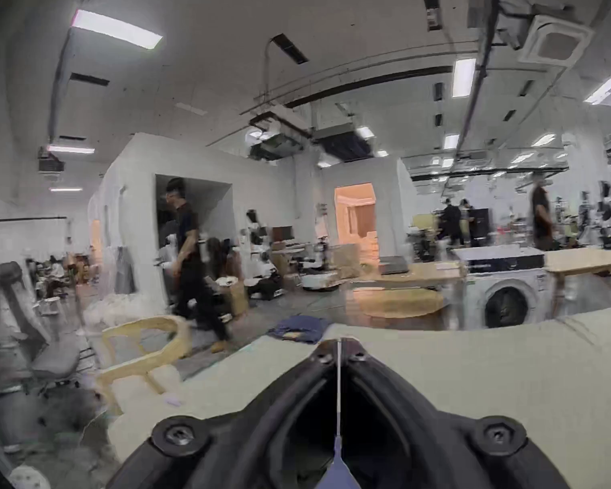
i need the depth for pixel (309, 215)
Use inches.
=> About 249.4 in.
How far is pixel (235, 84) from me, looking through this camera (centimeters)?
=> The camera is 504.2 cm from pixel (235, 84).
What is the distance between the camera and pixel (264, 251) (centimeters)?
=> About 397.0 cm.
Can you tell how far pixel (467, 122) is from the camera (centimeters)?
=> The depth is 425.2 cm.
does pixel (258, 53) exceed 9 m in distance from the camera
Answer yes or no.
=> no
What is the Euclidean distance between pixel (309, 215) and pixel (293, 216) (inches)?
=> I get 20.2 in.
